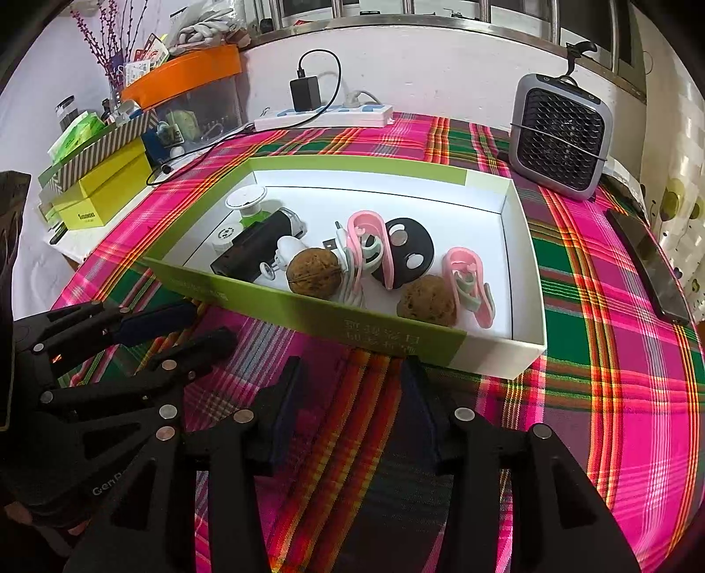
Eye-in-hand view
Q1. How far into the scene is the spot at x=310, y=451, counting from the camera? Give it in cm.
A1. 10.6 centimetres

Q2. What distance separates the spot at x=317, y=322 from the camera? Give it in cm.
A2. 12.8 centimetres

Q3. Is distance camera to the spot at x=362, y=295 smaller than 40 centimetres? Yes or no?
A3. yes

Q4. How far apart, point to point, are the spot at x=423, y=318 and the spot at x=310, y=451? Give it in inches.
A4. 3.1 inches

